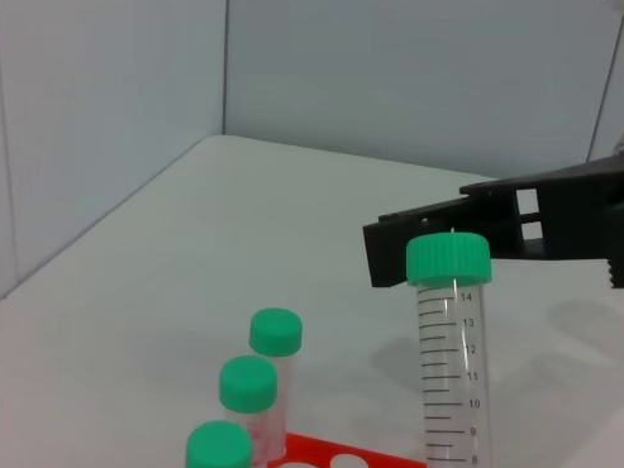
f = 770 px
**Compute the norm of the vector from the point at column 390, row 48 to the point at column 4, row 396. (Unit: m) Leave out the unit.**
0.492

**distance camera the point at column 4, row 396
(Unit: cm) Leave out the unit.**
41.6

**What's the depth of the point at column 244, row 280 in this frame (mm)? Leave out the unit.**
550

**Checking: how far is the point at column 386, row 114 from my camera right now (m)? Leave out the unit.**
0.779

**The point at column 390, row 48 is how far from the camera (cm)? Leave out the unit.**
75.0

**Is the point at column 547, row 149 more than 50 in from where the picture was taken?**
No

